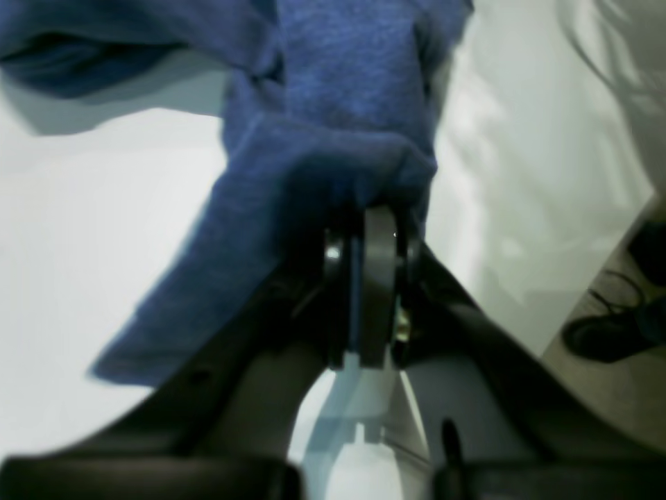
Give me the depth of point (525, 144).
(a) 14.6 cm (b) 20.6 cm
b
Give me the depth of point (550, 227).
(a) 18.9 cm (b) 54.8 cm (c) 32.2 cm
a
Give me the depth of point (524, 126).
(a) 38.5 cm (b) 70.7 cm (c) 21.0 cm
c
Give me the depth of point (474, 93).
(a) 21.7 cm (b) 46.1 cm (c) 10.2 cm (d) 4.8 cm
a
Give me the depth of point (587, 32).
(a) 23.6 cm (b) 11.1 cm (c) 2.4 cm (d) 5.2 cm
a
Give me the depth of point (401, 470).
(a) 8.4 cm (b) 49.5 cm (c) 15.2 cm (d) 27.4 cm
c
